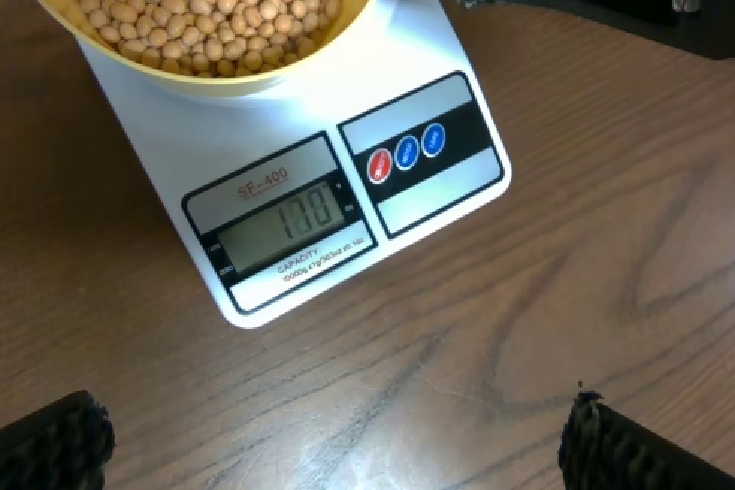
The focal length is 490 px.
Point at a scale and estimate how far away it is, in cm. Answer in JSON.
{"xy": [314, 172], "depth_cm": 20.7}
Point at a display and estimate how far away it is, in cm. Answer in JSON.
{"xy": [274, 232], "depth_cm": 20.4}
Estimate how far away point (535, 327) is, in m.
0.248
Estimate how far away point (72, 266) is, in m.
0.203
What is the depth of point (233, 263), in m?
0.200
